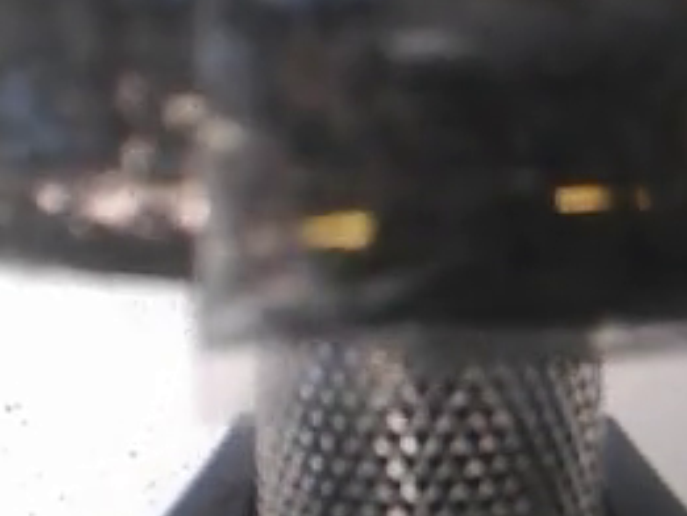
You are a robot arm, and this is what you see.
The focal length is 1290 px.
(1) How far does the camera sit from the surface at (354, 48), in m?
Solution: 0.061 metres, roughly.
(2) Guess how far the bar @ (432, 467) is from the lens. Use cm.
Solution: 8.0 centimetres or so.
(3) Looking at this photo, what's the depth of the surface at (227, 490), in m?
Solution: Roughly 0.100 metres from the viewpoint.
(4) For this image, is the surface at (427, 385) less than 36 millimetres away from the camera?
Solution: No
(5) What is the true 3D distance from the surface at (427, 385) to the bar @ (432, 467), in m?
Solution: 0.005 metres or so.
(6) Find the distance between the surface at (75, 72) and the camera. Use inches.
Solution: Roughly 2.5 inches.
